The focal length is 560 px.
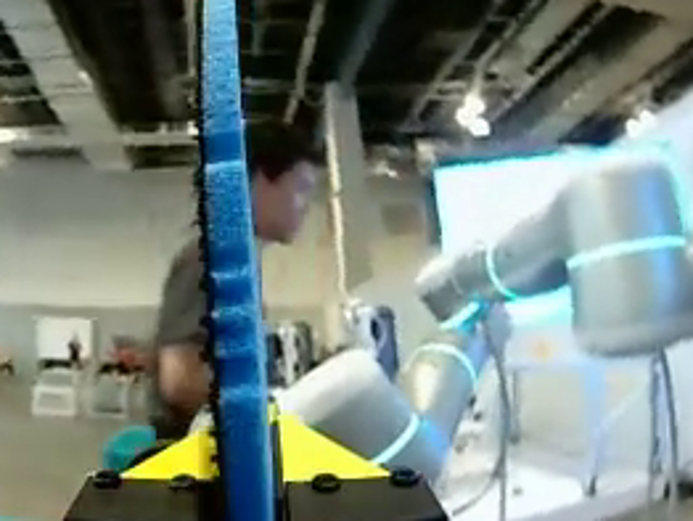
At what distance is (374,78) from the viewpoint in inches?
293.32

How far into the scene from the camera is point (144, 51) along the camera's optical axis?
6749 millimetres

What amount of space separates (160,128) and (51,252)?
2.56 m

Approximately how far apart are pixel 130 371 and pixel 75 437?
2.00 metres

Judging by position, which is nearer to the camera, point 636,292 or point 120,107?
point 636,292

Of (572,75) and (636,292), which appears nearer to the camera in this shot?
(636,292)

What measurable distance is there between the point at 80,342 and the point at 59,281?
1095mm

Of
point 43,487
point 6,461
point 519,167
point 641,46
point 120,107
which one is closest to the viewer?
point 519,167

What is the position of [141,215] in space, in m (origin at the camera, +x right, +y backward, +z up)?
(-3.095, -8.063, 0.659)

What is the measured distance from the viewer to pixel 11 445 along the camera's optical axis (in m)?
4.39

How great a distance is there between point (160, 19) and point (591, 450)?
6.45 m

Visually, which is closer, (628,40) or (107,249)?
(628,40)

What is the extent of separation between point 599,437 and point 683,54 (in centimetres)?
566.7

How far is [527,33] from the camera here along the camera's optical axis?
6.26m

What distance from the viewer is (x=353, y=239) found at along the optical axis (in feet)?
23.31

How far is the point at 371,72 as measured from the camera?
729.9cm

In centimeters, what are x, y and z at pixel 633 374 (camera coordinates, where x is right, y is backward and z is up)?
(177.8, -307.6, -71.9)

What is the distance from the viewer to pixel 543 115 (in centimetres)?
737.8

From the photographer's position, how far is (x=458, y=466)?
11.999ft

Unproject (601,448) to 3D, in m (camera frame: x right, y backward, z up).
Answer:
(1.624, -3.117, -1.185)

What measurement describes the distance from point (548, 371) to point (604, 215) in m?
3.58

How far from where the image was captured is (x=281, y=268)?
291.49 inches

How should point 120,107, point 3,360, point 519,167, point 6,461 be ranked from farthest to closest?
point 120,107, point 3,360, point 6,461, point 519,167
